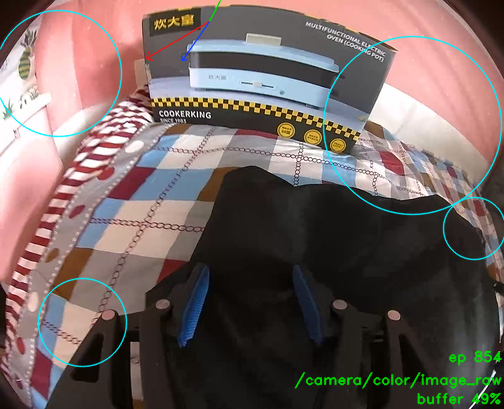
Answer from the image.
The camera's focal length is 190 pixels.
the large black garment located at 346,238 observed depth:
15.9 centimeters
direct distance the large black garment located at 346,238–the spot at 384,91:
51.7 centimeters
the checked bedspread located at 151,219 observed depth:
19.6 centimeters
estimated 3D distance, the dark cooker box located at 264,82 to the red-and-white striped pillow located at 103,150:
30.2 centimeters
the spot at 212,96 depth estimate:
29.5 centimeters
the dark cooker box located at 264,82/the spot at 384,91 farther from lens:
The spot at 384,91
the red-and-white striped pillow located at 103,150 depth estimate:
25.9 centimeters
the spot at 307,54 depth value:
20.7 centimeters
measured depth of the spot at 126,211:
19.8 centimeters
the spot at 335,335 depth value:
6.1 centimeters
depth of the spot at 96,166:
24.4 centimeters
